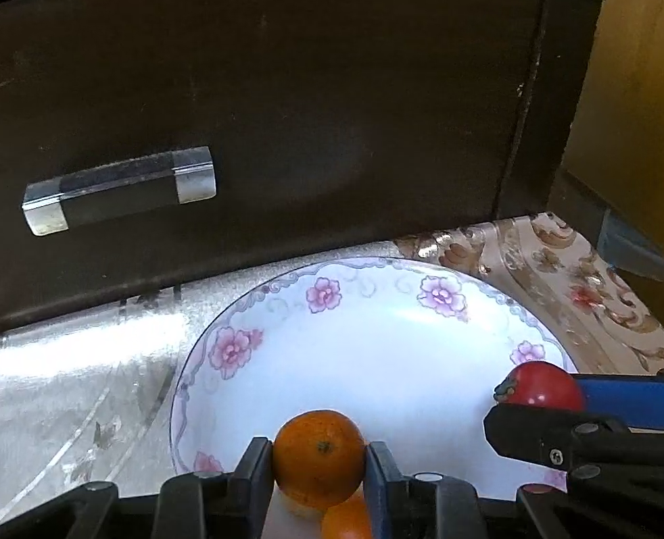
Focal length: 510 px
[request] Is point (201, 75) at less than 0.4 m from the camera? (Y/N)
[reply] Y
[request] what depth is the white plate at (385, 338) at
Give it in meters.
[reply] 0.258 m
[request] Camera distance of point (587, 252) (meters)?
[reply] 0.337 m
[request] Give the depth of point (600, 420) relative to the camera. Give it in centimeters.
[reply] 12.2 cm
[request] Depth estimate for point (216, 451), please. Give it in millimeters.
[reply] 196 mm
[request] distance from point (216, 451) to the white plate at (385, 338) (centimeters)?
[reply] 10.5 cm
